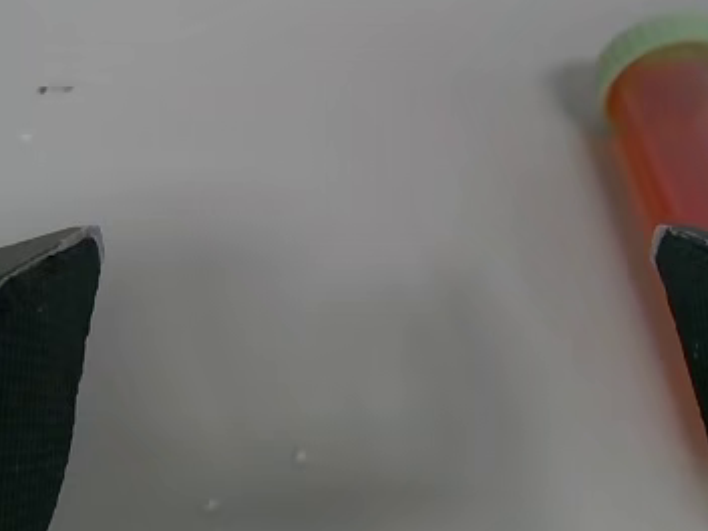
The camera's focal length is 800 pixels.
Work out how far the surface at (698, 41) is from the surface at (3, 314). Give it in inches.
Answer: 6.7 inches.
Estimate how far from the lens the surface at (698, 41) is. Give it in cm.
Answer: 18.7 centimetres.
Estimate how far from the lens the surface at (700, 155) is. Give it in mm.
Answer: 172 millimetres.
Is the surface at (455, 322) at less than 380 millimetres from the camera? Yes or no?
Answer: Yes.
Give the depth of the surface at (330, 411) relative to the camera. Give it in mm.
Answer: 148 millimetres.
